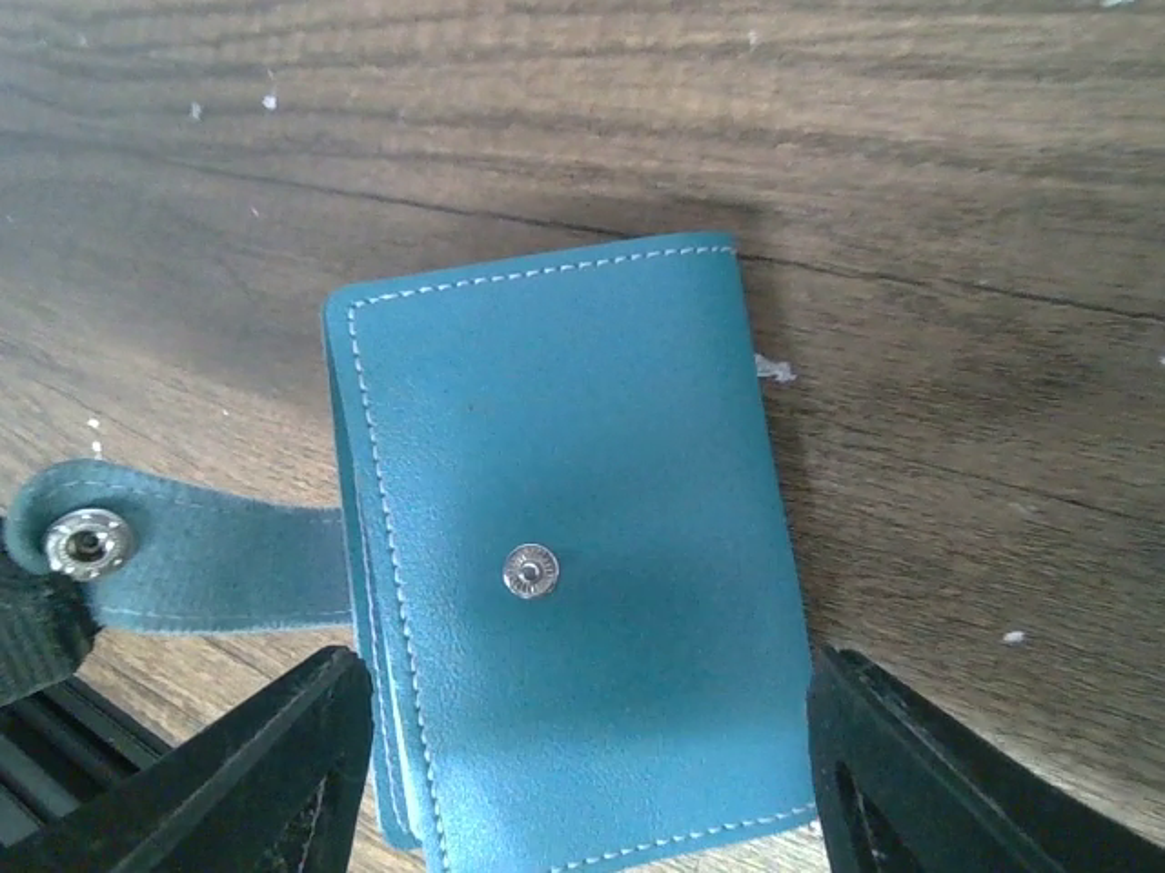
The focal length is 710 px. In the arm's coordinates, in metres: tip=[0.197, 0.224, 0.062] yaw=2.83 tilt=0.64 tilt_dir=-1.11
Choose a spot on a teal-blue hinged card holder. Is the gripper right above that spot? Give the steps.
Teal-blue hinged card holder: at (559, 401)
Where the gripper would land: (648, 653)
Gap right in the image ≈ -0.015 m
Gap up in the image ≈ 0.040 m
Image right, in the arm's axes = (cos(yaw), sin(yaw)) = (cos(2.83), sin(2.83)) = (-0.952, 0.307)
Image up, in the arm's axes = (-sin(yaw), cos(yaw)) = (-0.307, -0.952)
Move = gap right × image right + gap up × image up = -0.015 × (-0.952, 0.307) + 0.040 × (-0.307, -0.952) = (0.002, -0.043) m
Goal = tip + move = (0.197, 0.224) + (0.002, -0.043) = (0.199, 0.181) m
Length of the move = √(0.002² + (-0.043)²) = 0.043 m
Lined up (within 0.02 m)? 0.043 ≥ 0.02, so no
